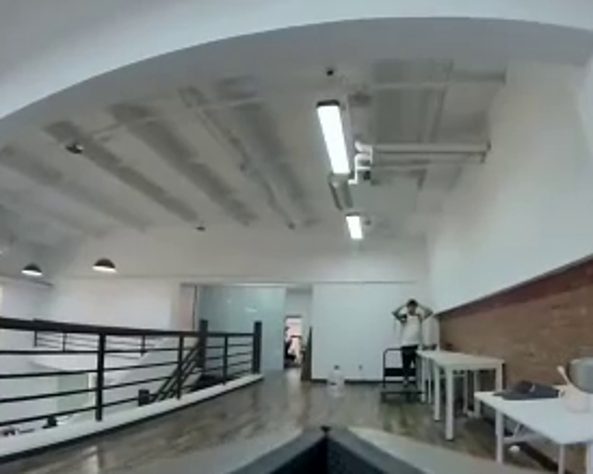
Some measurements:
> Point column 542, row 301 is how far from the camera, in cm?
It's about 206.1 cm away.
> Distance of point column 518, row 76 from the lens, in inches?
Approximately 81.0 in.
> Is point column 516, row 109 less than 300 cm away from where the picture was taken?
yes
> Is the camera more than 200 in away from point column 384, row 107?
no
